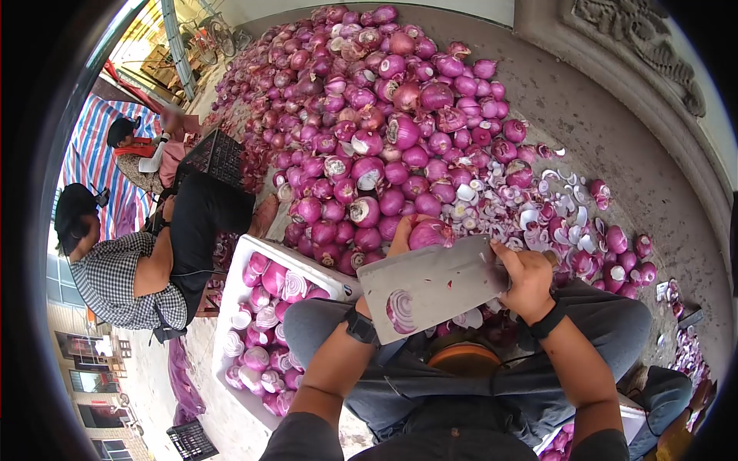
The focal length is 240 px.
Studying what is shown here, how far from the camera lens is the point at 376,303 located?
23.6 cm

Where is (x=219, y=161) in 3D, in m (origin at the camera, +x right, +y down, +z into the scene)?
(-0.831, -0.403, 0.874)

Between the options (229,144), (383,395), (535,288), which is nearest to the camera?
(535,288)

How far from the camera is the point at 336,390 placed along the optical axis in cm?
30.2

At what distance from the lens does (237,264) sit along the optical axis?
2.082 feet

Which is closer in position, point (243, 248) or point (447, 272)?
point (447, 272)

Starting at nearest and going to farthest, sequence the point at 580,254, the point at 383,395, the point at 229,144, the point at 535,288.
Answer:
the point at 535,288, the point at 383,395, the point at 580,254, the point at 229,144

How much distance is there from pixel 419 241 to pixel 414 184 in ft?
1.492

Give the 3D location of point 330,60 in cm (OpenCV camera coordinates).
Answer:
(-24.2, -74.4, 72.2)

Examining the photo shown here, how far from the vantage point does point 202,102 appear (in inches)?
62.29

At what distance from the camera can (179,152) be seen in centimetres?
88.3

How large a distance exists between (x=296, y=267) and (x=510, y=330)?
2.138 feet

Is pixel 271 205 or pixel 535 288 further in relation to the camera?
pixel 271 205

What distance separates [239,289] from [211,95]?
232.5 centimetres

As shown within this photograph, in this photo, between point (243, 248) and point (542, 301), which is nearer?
point (542, 301)

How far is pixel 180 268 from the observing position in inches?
20.04

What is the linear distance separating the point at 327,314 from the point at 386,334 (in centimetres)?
18.4

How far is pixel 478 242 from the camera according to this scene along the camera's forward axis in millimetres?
315

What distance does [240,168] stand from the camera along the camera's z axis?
1014 mm

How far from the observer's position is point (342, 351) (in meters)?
0.299

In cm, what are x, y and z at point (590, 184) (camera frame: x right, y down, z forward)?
(74.4, -22.2, 61.7)

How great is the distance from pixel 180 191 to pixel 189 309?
390mm

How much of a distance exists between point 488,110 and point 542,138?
25.3cm
